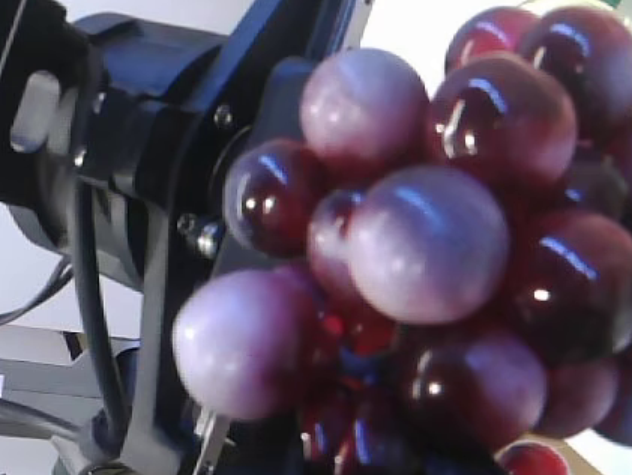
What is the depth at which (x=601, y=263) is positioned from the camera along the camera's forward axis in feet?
0.310

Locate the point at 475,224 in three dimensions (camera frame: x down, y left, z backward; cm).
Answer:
(-0.2, -2.0, -9.1)

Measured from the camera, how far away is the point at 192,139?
0.593ft

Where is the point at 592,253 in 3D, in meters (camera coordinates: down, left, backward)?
(0.002, -0.036, -0.095)

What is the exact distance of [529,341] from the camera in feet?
0.323

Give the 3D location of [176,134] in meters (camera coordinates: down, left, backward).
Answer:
(-0.025, 0.034, -0.181)

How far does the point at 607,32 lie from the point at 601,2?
0.367m

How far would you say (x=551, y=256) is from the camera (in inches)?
3.78

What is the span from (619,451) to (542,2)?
264mm

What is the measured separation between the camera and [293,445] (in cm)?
9.4

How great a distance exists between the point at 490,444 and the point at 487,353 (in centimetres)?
1.2

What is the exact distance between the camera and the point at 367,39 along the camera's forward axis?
0.712 m

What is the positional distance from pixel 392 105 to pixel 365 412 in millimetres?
43

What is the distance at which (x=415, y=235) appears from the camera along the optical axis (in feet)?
0.296

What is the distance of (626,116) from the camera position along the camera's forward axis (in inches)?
4.44

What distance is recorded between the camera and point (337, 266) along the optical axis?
10.4cm
